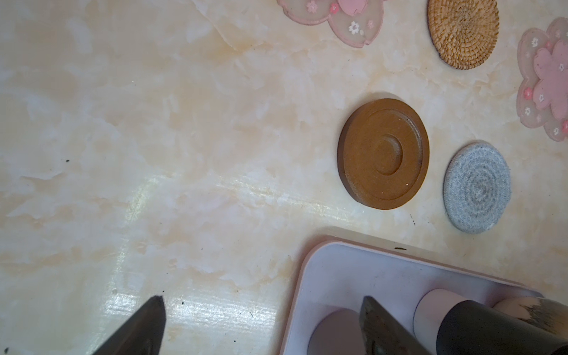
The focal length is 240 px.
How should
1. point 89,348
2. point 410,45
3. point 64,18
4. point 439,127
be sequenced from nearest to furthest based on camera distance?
1. point 64,18
2. point 89,348
3. point 410,45
4. point 439,127

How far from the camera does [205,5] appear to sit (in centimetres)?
19.7

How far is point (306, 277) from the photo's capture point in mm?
244

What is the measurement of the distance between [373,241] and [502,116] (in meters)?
0.238

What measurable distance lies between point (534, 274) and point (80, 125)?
1.881 feet

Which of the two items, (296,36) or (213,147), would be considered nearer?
(213,147)

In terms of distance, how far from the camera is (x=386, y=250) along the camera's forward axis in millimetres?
272

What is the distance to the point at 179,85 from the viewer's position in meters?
0.194

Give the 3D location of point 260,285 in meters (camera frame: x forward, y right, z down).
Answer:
(0.231, -0.024, 0.098)

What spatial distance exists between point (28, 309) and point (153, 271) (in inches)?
3.55

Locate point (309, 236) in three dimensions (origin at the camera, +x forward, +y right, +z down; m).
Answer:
(0.247, 0.024, 0.056)

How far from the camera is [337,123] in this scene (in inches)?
9.88

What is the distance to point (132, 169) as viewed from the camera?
0.185 metres

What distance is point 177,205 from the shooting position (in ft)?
0.655

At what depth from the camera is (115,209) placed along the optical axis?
183 millimetres

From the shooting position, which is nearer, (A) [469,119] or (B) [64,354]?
(B) [64,354]

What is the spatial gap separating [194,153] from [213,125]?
28 millimetres

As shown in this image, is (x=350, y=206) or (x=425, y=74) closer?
(x=350, y=206)

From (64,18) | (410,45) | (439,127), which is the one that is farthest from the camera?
(439,127)

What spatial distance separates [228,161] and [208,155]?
0.060ft

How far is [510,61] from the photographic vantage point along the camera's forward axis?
33.4 centimetres

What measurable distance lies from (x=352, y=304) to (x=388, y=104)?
0.664ft

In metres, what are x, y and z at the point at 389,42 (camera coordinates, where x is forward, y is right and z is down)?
(0.268, 0.113, -0.137)
